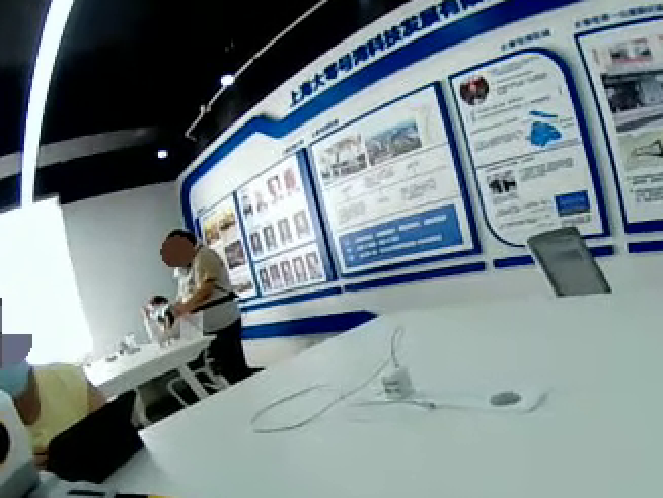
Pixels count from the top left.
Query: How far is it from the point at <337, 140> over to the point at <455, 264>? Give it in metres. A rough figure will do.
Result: 1.3 m.
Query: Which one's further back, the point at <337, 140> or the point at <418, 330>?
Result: The point at <337, 140>.
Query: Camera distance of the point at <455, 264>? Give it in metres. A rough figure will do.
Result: 2.5 m.
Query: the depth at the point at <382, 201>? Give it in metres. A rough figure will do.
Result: 2.9 m.
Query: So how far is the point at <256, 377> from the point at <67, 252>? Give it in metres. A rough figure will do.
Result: 4.3 m.
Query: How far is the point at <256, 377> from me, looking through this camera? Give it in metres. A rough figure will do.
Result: 1.0 m.
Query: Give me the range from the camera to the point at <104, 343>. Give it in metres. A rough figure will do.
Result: 4.3 m.
